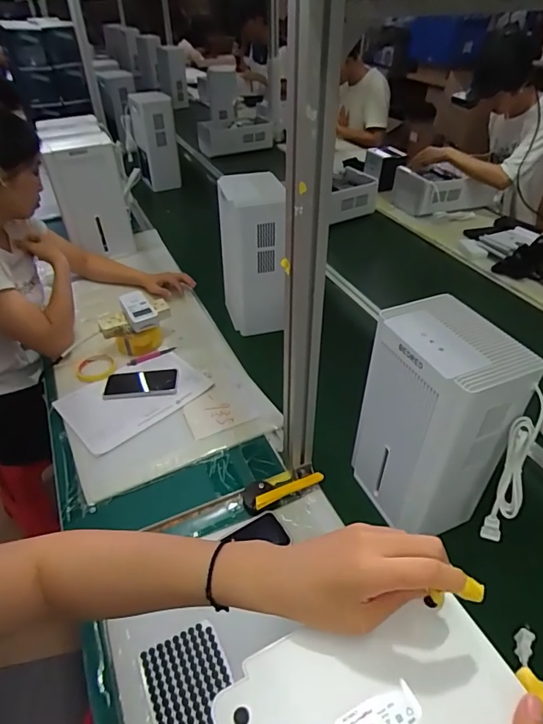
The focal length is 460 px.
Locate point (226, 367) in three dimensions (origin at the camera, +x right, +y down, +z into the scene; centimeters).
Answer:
(-10.9, 1.2, 111.3)

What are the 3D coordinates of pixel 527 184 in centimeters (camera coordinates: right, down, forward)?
(93.9, -65.0, 168.4)

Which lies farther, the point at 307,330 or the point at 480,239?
the point at 480,239

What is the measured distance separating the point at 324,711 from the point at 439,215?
1728mm

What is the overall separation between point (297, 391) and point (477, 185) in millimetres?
1458

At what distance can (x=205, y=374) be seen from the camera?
3.540 feet

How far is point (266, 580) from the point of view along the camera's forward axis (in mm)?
336

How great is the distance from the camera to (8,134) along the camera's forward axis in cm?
105.5

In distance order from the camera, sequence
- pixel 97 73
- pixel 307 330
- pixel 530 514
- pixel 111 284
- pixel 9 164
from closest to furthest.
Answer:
pixel 307 330 → pixel 530 514 → pixel 9 164 → pixel 111 284 → pixel 97 73

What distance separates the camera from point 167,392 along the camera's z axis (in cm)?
102.8

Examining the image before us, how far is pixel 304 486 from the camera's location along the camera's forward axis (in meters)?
0.828

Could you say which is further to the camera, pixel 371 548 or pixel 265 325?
pixel 265 325

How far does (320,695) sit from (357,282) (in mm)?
1363

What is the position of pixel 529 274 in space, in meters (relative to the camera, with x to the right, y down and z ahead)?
(0.822, -0.278, 1.467)

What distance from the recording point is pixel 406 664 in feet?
1.053

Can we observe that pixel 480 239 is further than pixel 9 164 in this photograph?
Yes

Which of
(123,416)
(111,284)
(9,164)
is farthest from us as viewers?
(111,284)

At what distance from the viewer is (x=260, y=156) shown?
2485 millimetres

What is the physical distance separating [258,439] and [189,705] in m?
0.449

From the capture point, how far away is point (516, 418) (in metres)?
0.618

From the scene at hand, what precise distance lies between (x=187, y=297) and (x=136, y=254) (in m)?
0.345

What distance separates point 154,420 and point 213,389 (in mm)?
146

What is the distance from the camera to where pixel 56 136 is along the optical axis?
147.2 cm
